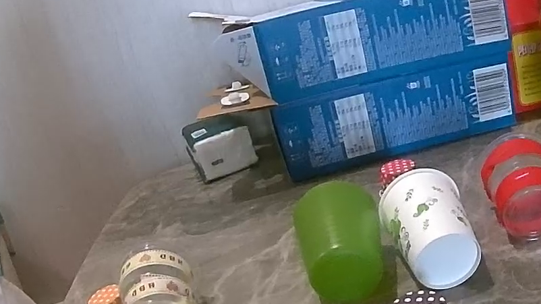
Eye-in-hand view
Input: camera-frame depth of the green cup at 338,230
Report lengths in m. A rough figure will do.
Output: 0.38
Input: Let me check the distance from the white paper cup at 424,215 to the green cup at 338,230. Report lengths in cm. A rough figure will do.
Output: 7
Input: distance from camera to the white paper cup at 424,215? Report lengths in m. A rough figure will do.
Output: 0.37
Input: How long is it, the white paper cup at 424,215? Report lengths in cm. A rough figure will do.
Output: 10
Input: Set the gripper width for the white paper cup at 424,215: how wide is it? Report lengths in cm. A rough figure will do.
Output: 6
